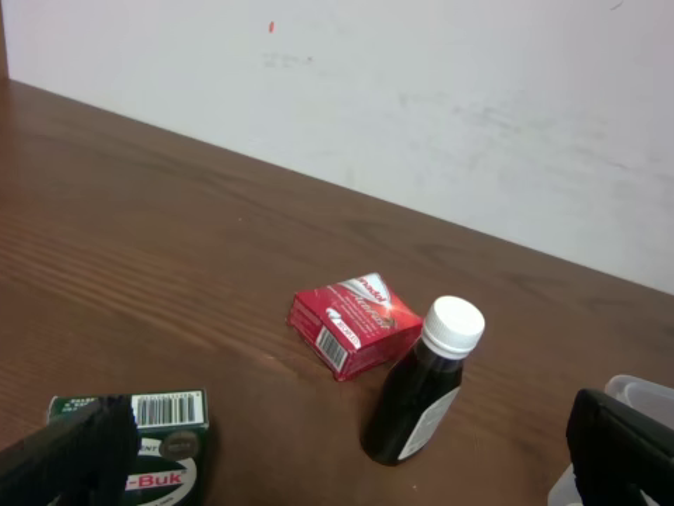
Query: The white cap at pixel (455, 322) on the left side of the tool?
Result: nope
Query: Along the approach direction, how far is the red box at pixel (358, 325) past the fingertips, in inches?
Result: ~8.1 in
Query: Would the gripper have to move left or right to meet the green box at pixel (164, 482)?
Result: left
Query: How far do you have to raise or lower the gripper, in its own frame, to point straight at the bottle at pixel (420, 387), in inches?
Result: down: 4.2 in
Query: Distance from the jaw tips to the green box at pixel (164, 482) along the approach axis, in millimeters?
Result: ~75 mm
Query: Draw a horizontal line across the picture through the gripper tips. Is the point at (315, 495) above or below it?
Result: below
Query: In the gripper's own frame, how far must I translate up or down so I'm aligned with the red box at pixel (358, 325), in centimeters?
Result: down: 12.0 cm
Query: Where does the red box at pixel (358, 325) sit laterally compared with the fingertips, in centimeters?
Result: right: 1.3 cm
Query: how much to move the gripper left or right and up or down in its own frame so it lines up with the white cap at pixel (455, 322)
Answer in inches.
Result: right: 2.4 in, then down: 2.7 in
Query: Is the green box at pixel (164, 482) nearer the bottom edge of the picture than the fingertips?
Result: yep
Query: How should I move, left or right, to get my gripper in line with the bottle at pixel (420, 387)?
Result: right
